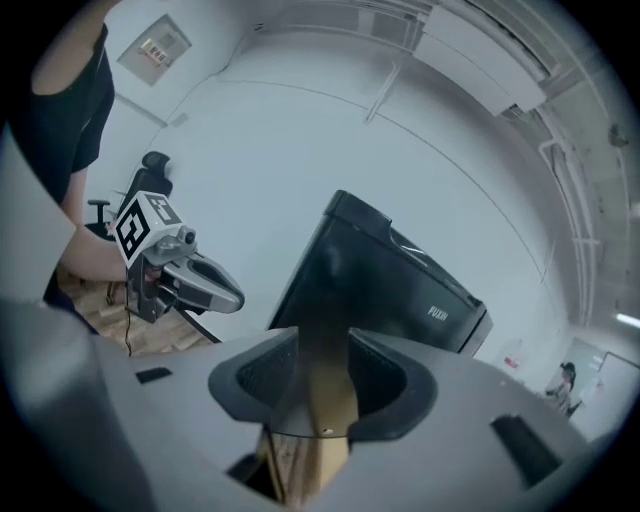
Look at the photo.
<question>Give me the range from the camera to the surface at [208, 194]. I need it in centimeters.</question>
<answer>Its depth is about 90.2 cm.</answer>
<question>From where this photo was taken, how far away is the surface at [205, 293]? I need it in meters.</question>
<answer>Depth: 0.137 m.</answer>
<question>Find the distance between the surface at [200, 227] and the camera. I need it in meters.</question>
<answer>Somewhere near 0.921 m.</answer>
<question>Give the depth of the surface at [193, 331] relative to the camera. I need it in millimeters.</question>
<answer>It's about 717 mm away.</answer>
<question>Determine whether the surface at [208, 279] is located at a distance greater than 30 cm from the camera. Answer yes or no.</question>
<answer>no</answer>
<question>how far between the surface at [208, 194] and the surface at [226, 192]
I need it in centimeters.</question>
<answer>Around 17.4 cm, point to point.</answer>
